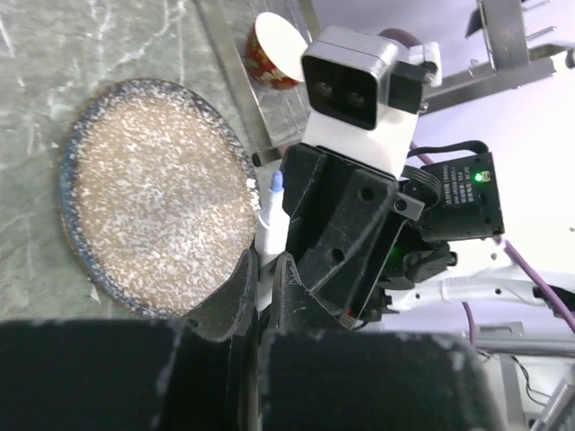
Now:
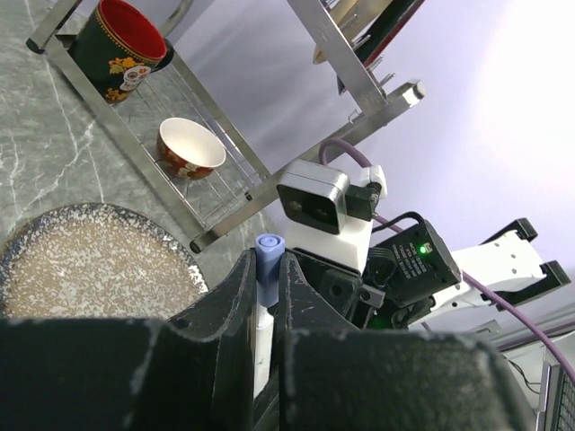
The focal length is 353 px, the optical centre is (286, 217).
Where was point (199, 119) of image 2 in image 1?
[293, 23]
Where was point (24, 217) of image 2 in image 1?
[107, 78]
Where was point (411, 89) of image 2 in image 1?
[564, 53]
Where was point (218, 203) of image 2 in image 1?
[288, 121]
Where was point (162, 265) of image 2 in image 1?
[223, 168]
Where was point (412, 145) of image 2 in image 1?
[512, 119]
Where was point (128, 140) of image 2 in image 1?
[219, 25]
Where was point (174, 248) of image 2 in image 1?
[239, 155]
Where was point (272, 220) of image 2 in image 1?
hidden
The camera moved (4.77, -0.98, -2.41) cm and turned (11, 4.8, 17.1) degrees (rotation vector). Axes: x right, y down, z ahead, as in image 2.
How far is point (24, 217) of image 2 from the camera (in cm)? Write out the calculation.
In image 1: (107, 78)
Lens distortion: small
Corrected for the turn = (107, 78) rotated by (-11, -4.8, -17.1) degrees = (53, 208)
Shift in x = 53 − 24 = 29 px
Pixels from centre = 53 − 286 = -233 px
Depth = (focal length × move right − pixels from centre × move ahead) ÷ shift = (353 × 4.77 − (-233) × (-2.41)) ÷ 29 = (1683.81 − 561.53) ÷ 29 = 1122.28 ÷ 29 = 38.7 cm
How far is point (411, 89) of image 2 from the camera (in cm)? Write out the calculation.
In image 1: (564, 53)
Lens distortion: small
Corrected for the turn = (564, 53) rotated by (-11, -4.8, -17.1) degrees = (458, 76)
Shift in x = 458 − 411 = 47 px
Pixels from centre = 458 − 286 = 172 px
Depth = (focal length × move right − pixels from centre × move ahead) ÷ shift = (353 × 4.77 − 172 × (-2.41)) ÷ 47 = (1683.81 − (-414.52)) ÷ 47 = 2098.33 ÷ 47 = 44.6 cm
